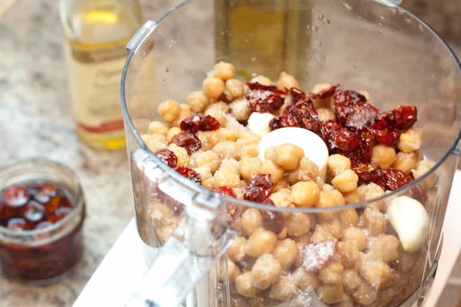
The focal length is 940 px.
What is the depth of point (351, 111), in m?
0.491
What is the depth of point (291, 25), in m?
0.522
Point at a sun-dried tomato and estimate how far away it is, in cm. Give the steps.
Position in the image: (353, 109)
Edges: (334, 95), (370, 121)
Apparent span = sqrt((370 - 334)^2 + (121 - 95)^2) = 44 px
Actual span: about 2.3 cm
Depth = focal length * actual span / apparent span = 940 * 2.3 / 44 = 49.1 cm
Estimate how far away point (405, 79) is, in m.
0.506
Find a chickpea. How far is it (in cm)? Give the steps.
Position in the image: (265, 271)
Edges: (257, 288), (273, 255)
Apparent span = sqrt((273 - 257)^2 + (288 - 255)^2) = 37 px
Actual span: about 1.6 cm
Depth = focal length * actual span / apparent span = 940 * 1.6 / 37 = 40.6 cm
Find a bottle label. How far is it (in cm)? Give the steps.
Position in the image: (96, 87)
Edges: (92, 51), (100, 132)
Apparent span = sqrt((100 - 92)^2 + (132 - 51)^2) = 81 px
Actual span: about 5.6 cm
Depth = focal length * actual span / apparent span = 940 * 5.6 / 81 = 65.0 cm
